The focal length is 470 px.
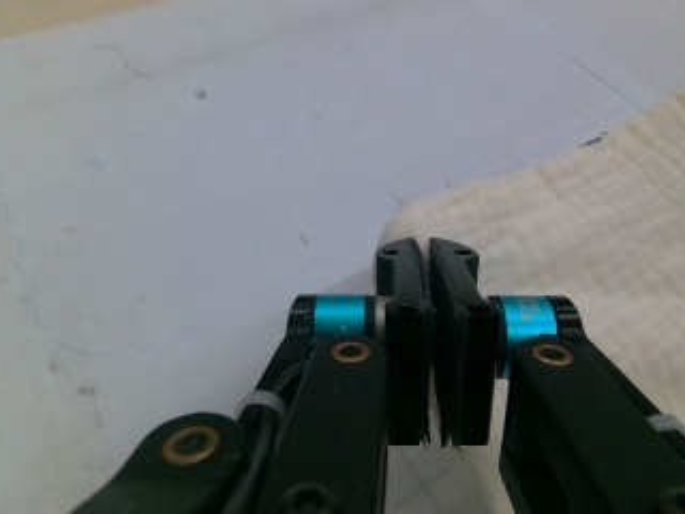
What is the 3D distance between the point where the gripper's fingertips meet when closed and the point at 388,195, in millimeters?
86

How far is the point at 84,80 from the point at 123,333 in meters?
0.145

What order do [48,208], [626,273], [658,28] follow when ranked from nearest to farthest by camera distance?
[626,273], [48,208], [658,28]

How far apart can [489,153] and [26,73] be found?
0.737ft

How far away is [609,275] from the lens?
6.41 inches

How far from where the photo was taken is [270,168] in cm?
20.0

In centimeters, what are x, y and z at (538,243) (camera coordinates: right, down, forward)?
(7.1, -0.5, 16.4)

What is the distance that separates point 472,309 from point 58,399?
12.9 centimetres

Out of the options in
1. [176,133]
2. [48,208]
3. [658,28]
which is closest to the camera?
[48,208]

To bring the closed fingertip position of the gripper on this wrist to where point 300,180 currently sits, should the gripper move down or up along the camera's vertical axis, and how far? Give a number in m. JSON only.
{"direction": "up", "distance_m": 0.039}

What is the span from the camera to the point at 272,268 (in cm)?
17.1

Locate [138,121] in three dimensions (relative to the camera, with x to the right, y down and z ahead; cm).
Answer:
(-9.2, -6.2, 21.7)

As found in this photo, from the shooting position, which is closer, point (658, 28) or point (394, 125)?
point (394, 125)

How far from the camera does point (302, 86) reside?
23.3cm

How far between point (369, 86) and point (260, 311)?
13.4 cm

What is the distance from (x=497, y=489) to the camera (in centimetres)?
12.7

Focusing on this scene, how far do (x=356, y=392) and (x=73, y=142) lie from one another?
0.199 m

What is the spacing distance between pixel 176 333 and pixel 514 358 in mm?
118

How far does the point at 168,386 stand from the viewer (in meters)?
0.146

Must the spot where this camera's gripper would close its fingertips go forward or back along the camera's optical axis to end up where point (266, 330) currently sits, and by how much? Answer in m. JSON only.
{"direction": "forward", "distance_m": 0.044}

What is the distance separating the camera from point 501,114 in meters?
0.223

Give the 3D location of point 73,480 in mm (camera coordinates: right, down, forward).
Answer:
(-73, 61, 131)

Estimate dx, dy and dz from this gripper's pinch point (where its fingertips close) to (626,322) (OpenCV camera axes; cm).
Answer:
(8.1, 1.5, 4.2)

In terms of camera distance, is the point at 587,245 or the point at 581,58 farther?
the point at 581,58

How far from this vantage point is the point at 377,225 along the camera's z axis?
0.183 m

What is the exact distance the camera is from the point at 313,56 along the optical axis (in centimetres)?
24.9

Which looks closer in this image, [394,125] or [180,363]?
[180,363]
